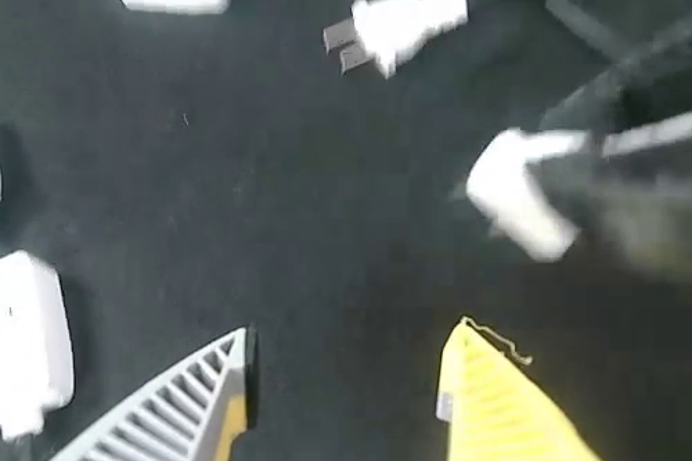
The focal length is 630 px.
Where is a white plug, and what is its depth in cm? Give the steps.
Position in the image: (20, 324)
Edge pixels: (17, 252), (28, 433)
Size in pixels = √((28 − 17)² + (433 − 252)²) = 181 px
Actual size ≈ 5.8 cm
Depth = focal length × actual size ÷ size in pixels = 630 × 5.8 ÷ 181 = 20.2 cm
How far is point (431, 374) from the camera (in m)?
0.19
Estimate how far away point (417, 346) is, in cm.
19.3
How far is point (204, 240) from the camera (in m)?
0.22
